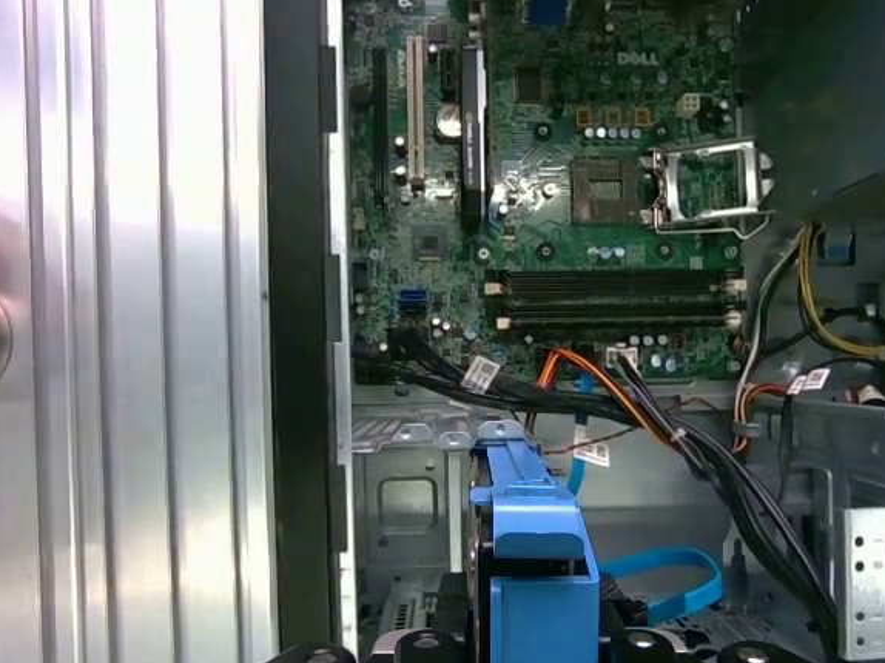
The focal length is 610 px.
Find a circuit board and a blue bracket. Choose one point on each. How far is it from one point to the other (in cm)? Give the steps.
Circuit board: pixel (515, 261), depth: about 37.7 cm
Blue bracket: pixel (543, 615), depth: about 11.7 cm
Difference across the image: about 11.2 cm
Depth difference = 37.7 - 11.7 = 26.0 cm
Straight-line distance = sqrt(difference across the image^2 + depth difference^2) = sqrt(11.2^2 + 26.0^2) = 28.3 cm
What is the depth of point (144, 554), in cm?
38.2
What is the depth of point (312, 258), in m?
0.21
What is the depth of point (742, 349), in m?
0.38
